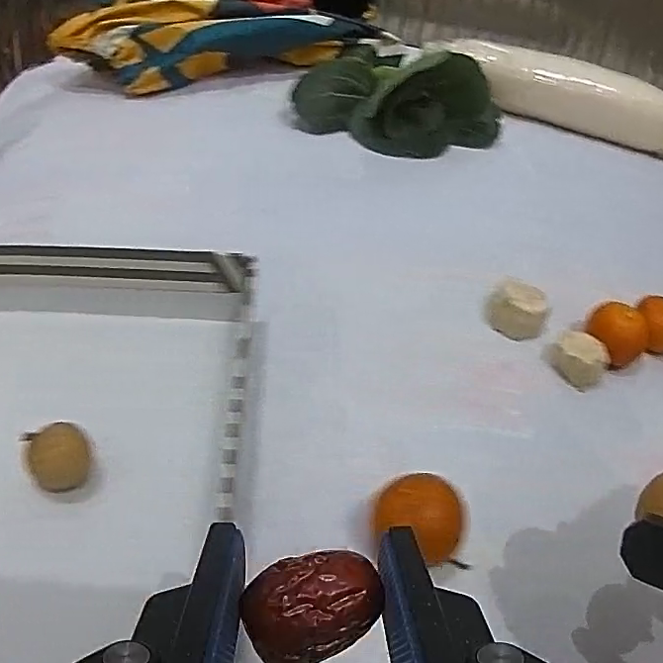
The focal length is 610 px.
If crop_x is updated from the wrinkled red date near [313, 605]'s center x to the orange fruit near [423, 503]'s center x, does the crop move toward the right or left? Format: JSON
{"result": "right"}

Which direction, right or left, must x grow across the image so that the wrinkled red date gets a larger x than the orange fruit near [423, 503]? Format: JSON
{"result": "left"}

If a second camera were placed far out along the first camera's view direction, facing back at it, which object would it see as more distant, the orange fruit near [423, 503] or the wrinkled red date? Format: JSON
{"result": "the wrinkled red date"}

